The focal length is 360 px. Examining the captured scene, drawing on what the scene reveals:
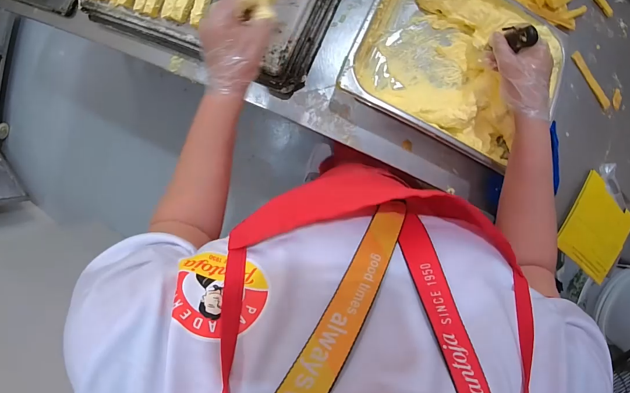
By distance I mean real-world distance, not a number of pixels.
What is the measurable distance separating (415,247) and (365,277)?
0.173ft

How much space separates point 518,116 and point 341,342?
34.0 centimetres

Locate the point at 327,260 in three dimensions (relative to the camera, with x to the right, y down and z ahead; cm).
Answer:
(0.9, 4.4, 24.3)

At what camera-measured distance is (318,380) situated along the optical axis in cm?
17.3

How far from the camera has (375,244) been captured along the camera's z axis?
261 millimetres

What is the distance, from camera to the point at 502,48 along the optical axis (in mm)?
371

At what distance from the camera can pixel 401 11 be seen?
50.9 centimetres

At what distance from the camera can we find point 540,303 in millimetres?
232

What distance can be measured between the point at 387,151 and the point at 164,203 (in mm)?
339

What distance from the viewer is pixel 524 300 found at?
0.779ft

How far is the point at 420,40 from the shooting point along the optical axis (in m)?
0.511

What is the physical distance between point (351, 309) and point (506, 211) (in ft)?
0.927

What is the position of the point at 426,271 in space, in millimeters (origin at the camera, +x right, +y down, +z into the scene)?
(81, 55, 247)

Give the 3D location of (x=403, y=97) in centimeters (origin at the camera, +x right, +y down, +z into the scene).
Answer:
(13.6, -14.8, 52.0)

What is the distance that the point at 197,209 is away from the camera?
41.5 cm

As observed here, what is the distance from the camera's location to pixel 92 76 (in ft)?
4.337
